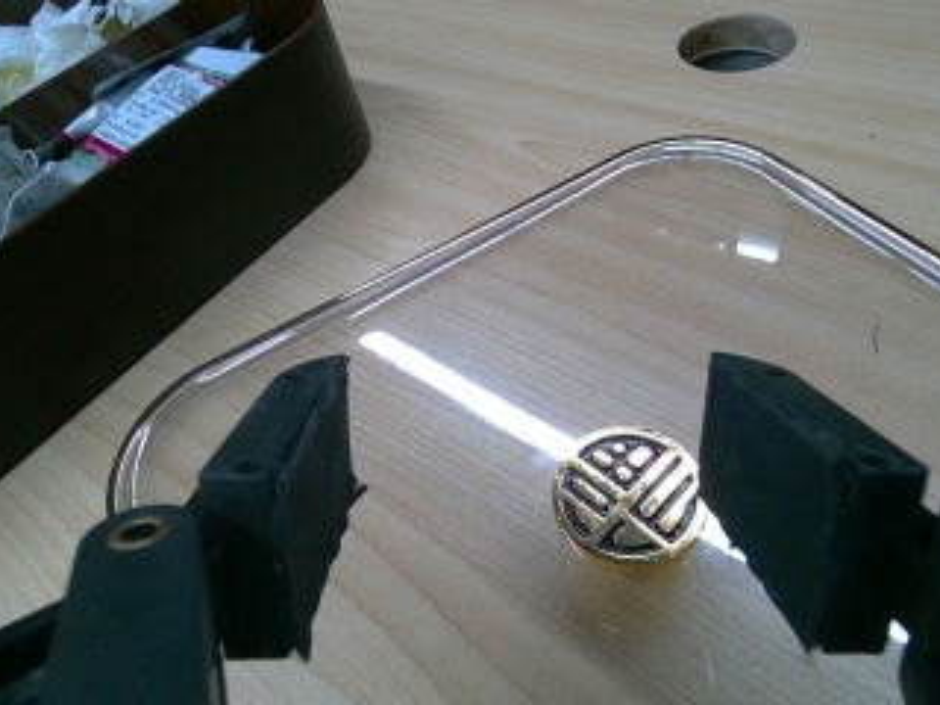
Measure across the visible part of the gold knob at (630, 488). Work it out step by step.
True span ≈ 3.0 cm
Edges: (630, 427), (630, 562)
Span in pixels = 562 - 427 = 135 px
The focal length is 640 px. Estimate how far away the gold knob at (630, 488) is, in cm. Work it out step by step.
Depth = focal length · true span / span in pixels = 640 · 3.0 / 135 = 14.2 cm
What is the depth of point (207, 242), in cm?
23.9
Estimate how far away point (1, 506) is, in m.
0.21
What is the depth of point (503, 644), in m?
0.15
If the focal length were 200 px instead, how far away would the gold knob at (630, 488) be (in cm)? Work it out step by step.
Depth = focal length · true span / span in pixels = 200 · 3.0 / 135 = 4.4 cm
